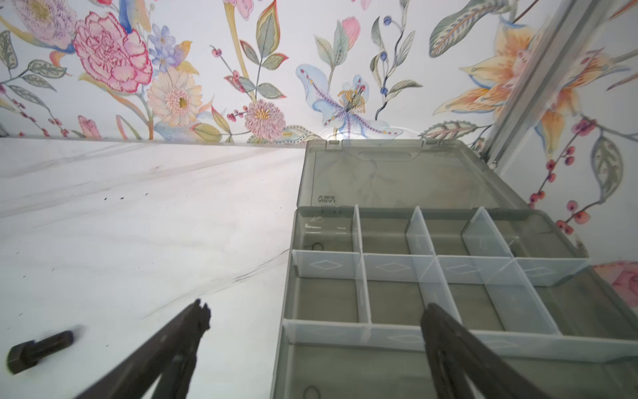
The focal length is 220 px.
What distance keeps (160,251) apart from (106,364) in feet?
0.394

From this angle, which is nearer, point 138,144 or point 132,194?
point 132,194

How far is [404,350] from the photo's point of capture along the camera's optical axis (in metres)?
0.211

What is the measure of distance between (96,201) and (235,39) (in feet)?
1.170

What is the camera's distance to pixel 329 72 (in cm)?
41.6

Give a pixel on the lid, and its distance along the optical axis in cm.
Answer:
[396,173], 38.4 cm

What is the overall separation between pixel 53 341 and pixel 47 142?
534mm

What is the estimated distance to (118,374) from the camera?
0.060 metres

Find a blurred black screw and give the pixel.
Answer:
[39, 348]

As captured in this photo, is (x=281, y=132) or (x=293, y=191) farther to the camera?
(x=281, y=132)

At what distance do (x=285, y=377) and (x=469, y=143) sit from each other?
49.7 cm

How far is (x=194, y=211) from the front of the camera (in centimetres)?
35.7

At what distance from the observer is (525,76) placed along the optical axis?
35.7 cm

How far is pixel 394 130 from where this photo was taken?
0.468 meters

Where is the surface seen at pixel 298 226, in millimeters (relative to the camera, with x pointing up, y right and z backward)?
(-44, -17, -285)

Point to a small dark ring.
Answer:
(317, 246)

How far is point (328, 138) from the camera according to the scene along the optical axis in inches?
19.45

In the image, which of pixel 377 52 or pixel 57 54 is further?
pixel 57 54

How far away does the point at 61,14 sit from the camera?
1.324ft

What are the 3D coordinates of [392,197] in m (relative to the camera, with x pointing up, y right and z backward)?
(-0.012, 0.127, -0.349)

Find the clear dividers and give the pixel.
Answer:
(328, 264)
